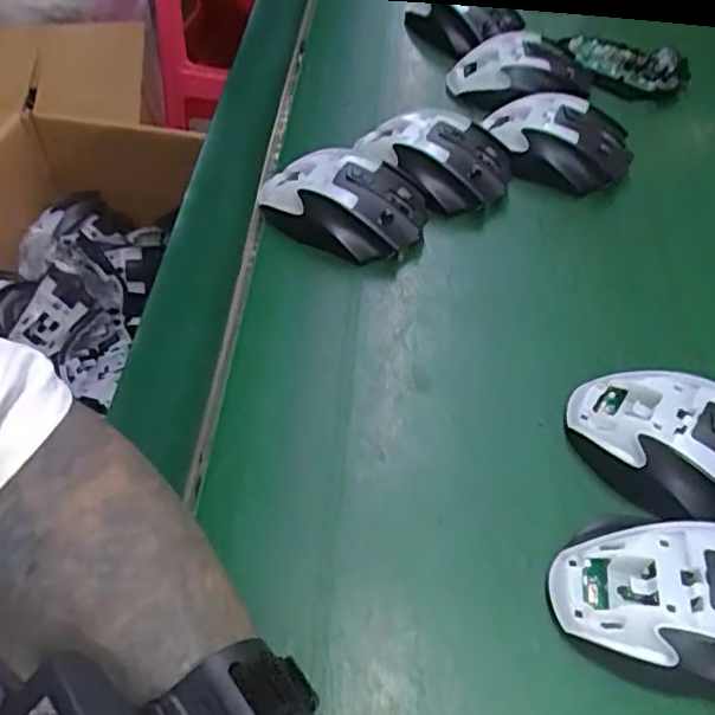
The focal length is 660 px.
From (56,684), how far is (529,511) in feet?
0.74

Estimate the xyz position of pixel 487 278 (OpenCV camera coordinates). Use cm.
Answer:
(8.6, -5.2, 44.0)

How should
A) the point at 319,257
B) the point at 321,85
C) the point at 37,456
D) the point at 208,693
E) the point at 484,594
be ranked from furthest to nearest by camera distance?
the point at 321,85, the point at 319,257, the point at 484,594, the point at 37,456, the point at 208,693

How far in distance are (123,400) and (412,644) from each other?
18.9cm

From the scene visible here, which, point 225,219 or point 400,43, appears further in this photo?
point 400,43

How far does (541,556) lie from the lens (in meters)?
0.32

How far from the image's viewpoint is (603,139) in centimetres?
48.9

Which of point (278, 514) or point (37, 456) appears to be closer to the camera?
point (37, 456)

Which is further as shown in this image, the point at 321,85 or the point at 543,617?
the point at 321,85

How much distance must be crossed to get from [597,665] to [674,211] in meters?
0.34

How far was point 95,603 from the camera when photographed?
0.23 metres

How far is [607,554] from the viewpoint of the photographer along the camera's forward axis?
11.76 inches

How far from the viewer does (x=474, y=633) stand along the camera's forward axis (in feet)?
0.97

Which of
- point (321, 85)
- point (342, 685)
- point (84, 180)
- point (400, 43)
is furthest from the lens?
point (84, 180)

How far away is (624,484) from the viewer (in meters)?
0.33

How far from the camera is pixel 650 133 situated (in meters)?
0.54

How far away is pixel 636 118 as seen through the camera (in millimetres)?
549

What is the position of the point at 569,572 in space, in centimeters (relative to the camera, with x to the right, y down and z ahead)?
(9.7, 9.8, 30.4)

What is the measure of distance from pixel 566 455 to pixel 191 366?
219 millimetres

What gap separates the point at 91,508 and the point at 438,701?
0.536 ft

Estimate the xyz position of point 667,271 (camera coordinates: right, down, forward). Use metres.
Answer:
(0.213, -0.059, 0.457)

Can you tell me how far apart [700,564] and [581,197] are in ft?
0.95

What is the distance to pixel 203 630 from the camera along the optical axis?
0.745 feet
